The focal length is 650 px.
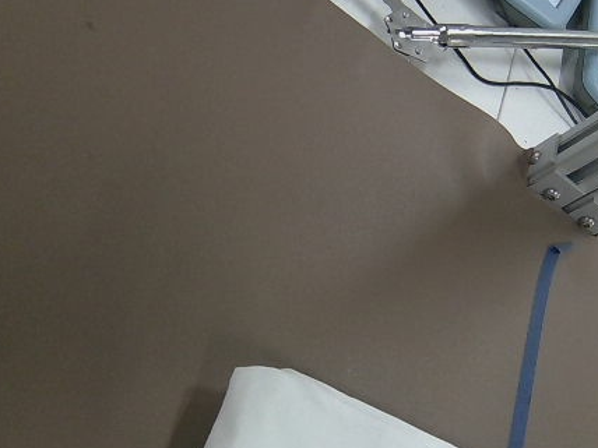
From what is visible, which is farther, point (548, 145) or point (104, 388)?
point (548, 145)

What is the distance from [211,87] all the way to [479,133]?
173 mm

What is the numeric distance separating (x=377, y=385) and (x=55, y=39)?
20.7 centimetres

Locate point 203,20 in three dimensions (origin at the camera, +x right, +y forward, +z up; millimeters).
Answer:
(-47, 334, 101)

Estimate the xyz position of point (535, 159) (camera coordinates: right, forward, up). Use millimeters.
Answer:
(147, 397, 40)

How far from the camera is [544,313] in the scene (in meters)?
0.366

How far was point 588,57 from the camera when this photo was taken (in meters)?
0.665

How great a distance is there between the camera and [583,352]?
0.369m

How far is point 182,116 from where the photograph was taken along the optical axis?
0.304 m

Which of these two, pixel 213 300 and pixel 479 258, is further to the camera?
pixel 479 258

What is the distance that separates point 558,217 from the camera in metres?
0.402

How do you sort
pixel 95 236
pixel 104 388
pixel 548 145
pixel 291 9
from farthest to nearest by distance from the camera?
pixel 548 145
pixel 291 9
pixel 95 236
pixel 104 388

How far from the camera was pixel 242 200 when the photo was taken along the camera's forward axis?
0.301m

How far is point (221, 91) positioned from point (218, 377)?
5.45 inches

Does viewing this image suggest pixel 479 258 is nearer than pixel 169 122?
No

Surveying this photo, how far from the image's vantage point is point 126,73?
0.300 m

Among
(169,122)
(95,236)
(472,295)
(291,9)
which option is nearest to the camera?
(95,236)

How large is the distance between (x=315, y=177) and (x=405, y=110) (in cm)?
8.6

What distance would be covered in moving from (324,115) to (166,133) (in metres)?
0.089

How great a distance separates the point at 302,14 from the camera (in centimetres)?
36.9

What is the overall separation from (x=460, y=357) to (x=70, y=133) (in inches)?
8.26

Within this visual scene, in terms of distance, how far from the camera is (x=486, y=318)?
1.126 ft

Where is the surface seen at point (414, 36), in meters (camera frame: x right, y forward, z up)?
(0.096, 0.546, 0.156)
